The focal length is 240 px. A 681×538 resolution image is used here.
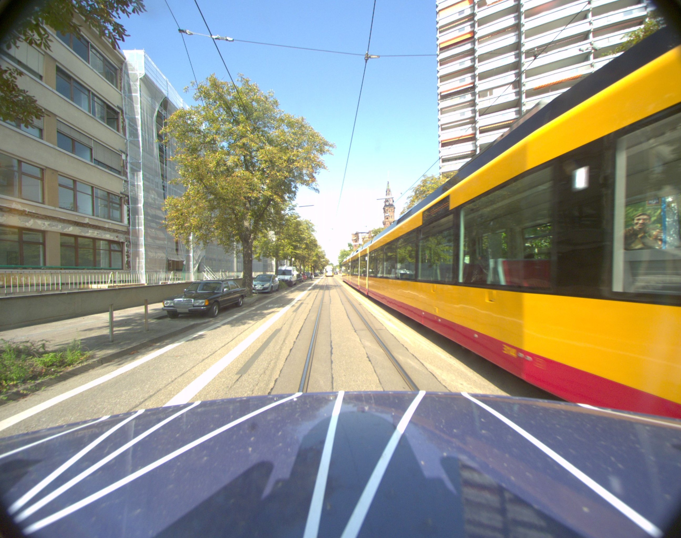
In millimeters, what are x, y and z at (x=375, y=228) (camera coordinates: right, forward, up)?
(6883, 48935, 8778)

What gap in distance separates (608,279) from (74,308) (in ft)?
45.0

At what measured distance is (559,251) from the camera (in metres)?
4.69

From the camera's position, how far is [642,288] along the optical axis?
1919 millimetres

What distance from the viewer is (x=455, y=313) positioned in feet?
12.5

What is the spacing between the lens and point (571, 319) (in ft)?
6.65

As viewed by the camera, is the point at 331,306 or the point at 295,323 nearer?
the point at 295,323

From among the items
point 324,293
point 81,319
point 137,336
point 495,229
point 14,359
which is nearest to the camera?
point 14,359

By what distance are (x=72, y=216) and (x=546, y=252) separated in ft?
87.8

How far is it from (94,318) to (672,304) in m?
14.3

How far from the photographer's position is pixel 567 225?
4.65 metres

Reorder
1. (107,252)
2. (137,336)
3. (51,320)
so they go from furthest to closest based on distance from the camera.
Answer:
(107,252) → (51,320) → (137,336)

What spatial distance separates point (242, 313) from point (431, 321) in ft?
29.1

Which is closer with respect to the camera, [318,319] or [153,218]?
[318,319]

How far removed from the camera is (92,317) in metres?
9.34

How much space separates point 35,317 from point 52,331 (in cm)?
88

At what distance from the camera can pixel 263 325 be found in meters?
7.92

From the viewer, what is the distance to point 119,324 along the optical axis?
8.31 meters

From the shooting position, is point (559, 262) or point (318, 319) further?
point (318, 319)

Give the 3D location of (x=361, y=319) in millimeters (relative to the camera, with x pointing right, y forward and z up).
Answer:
(663, 8275, -1653)

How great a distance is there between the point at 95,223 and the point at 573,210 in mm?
27829

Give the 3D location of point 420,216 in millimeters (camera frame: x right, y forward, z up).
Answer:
(1817, 5550, 1277)

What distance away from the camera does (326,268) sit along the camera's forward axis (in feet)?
245
